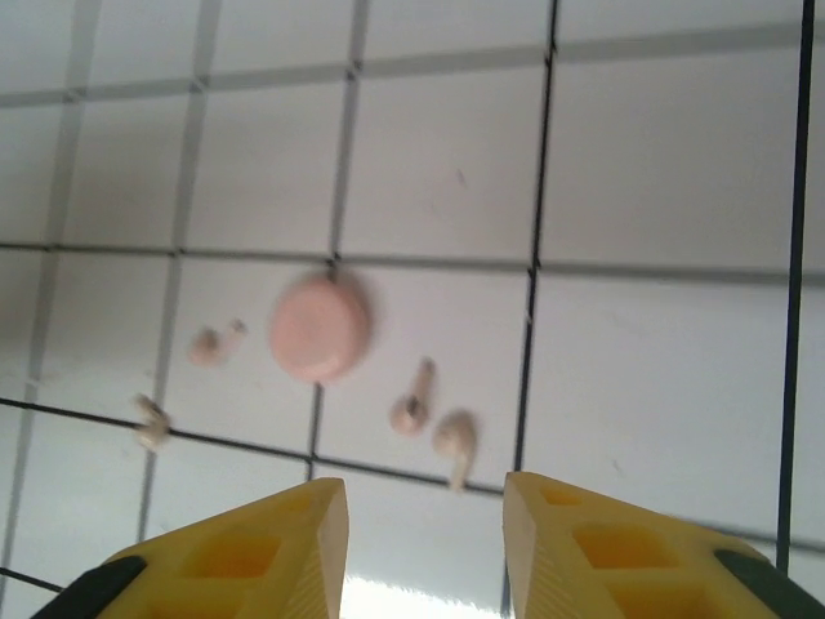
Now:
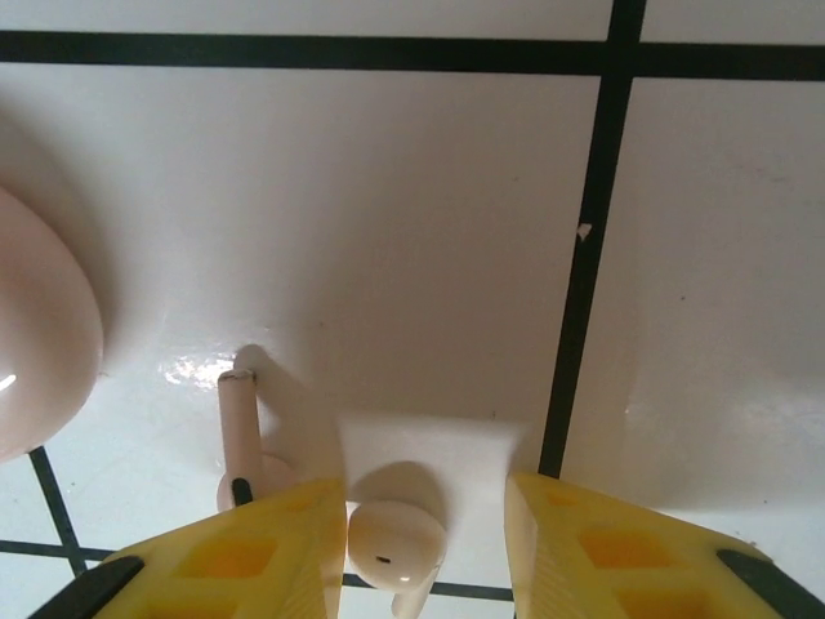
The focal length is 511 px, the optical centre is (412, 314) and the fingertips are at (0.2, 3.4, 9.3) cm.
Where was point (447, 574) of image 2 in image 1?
[477, 472]
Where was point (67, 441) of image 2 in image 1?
[334, 390]
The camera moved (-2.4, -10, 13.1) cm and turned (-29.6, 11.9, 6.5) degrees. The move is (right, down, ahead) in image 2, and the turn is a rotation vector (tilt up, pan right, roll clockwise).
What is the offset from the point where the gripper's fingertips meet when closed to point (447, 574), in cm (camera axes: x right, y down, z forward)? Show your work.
Same point in image 1: (477, 472)
Lens distortion: small
With the camera's turn undone = (477, 472) rotated by (29.6, -11.9, -6.5) degrees = (370, 199)
Parallax in y = 199 - 574 = -375 px
Pixels from centre = 199 - 314 = -115 px
Depth = (focal length * move down - pixels from centre * move ahead) / parallax = (511 * (-10) - (-115) * 13.1) / (-375) = (-5110 - (-1506.5)) / (-375) = -3603.5 / (-375) = 9.6 cm
Right of the camera = (x - centre x) * depth / focal length = (447 - 412) * 9.6 / 511 = 0.7 cm
Down from the camera = (y - centre y) * depth / focal length = (574 - 314) * 9.6 / 511 = 4.9 cm
From the fingertips = (right, down, depth) - fingertips = (0.7, 4.9, 9.6) - (0.2, 3.4, 9.3) = (0.5, 1.5, 0.3) cm
Between the fingers? maybe
